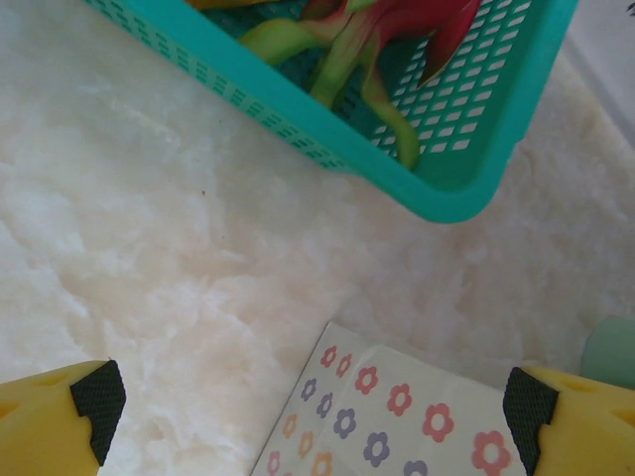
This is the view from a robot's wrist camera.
Query: Quick one: the point at (335, 415) nearer the lens than the point at (387, 244)? (Y/N)
Result: Y
Query: Find which of the point at (449, 107) and the point at (506, 211) lies farther from the camera.
Result: the point at (506, 211)
Query: At what distance from the camera does the point at (259, 323) appear?
Result: about 24.2cm
Query: Estimate how far the point at (387, 244) lies from the point at (259, 323) in the physical scene.
Result: about 10.7cm
